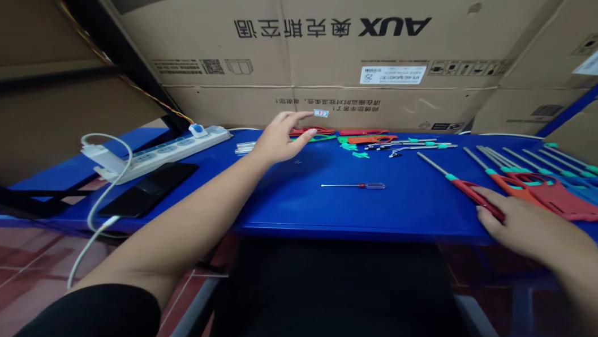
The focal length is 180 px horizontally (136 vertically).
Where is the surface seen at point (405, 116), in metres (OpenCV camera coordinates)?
(0.308, -0.198, 0.476)

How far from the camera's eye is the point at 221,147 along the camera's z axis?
56.6cm

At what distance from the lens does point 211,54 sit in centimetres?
41.7

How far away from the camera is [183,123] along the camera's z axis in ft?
2.036

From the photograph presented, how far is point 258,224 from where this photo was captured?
0.353 metres

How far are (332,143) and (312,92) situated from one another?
0.602 ft

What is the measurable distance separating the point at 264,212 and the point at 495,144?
63.7cm

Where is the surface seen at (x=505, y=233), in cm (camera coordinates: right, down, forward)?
(28.6, 12.0, 22.4)

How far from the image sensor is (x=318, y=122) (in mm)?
560

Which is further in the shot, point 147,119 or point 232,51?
point 147,119

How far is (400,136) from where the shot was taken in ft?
1.601

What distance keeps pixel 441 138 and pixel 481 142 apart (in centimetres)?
10.5

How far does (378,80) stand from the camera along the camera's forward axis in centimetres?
39.3

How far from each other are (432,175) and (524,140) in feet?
1.304

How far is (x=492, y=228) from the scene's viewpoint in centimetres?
24.3

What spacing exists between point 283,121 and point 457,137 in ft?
1.704

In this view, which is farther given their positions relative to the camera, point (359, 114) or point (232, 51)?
point (359, 114)

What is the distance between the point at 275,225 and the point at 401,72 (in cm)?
50.8

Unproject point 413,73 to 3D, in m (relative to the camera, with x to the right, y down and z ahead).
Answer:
(0.264, -0.290, 0.366)

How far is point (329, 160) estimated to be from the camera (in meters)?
0.429
